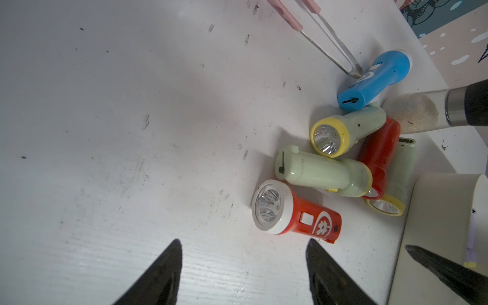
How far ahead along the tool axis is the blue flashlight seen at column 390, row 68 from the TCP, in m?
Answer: 0.198 meters.
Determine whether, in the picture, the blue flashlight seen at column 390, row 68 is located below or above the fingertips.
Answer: Above.
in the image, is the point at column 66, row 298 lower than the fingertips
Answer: Yes.
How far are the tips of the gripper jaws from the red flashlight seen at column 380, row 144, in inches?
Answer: 10.0 inches.
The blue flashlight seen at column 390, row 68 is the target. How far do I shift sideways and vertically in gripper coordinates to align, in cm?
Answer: 20.6 centimeters to the right, 7.5 centimeters up.
